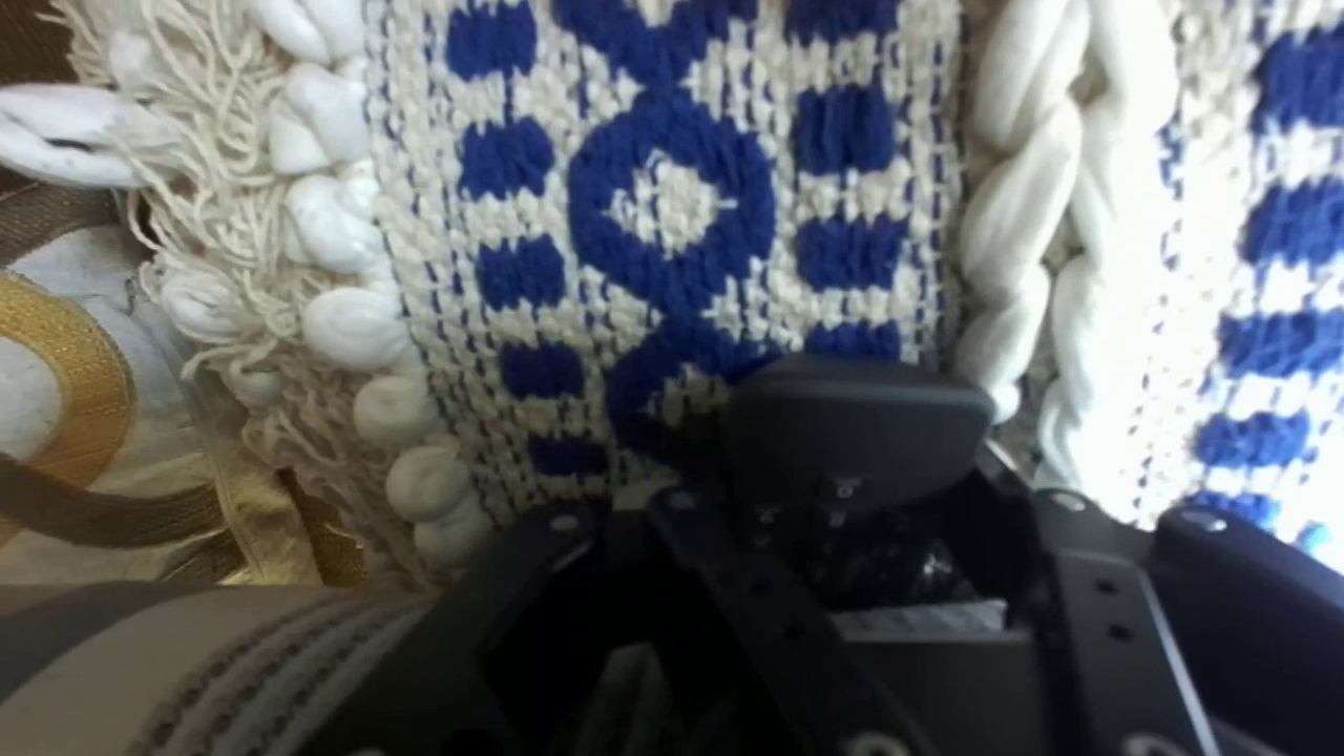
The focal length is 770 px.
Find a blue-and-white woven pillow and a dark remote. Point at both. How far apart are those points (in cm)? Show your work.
Blue-and-white woven pillow: at (672, 201), depth ≈ 14.6 cm
Dark remote: at (861, 420), depth ≈ 13.5 cm
Difference across the image ≈ 5.3 cm
Depth difference = 14.6 - 13.5 = 1.1 cm
Straight-line distance = √(difference across the image² + depth difference²) = √(5.3² + 1.1²) = 5.4 cm
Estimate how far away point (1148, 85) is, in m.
0.12
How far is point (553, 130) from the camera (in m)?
0.15
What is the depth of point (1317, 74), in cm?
11.6
